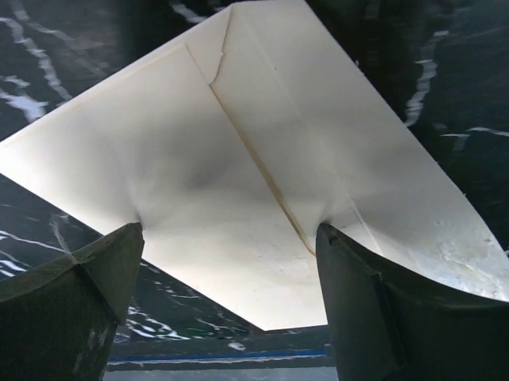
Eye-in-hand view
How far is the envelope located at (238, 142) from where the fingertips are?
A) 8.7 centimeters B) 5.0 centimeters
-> B)
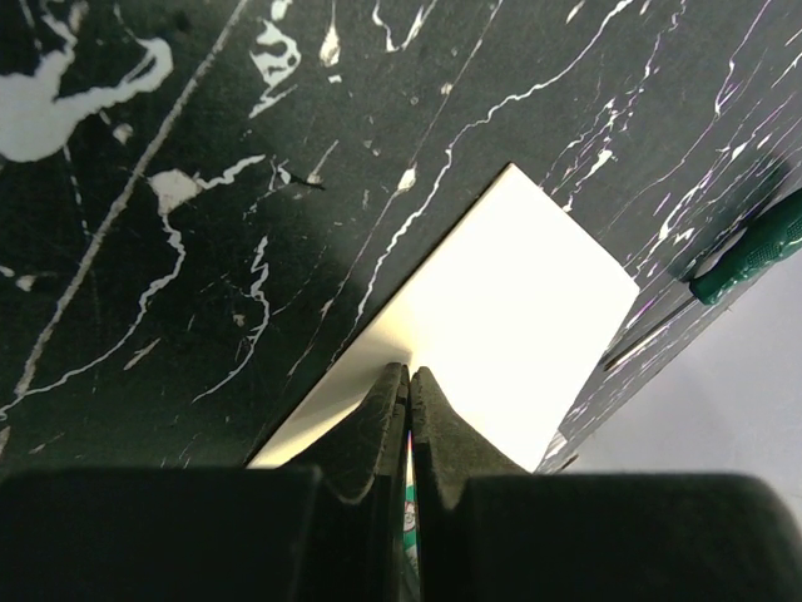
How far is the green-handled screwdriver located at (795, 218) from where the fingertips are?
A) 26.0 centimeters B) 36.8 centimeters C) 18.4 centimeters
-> A)
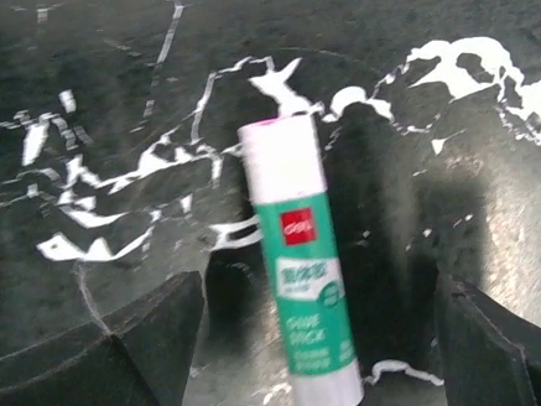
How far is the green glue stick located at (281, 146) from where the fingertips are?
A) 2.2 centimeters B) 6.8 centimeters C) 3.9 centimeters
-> C)
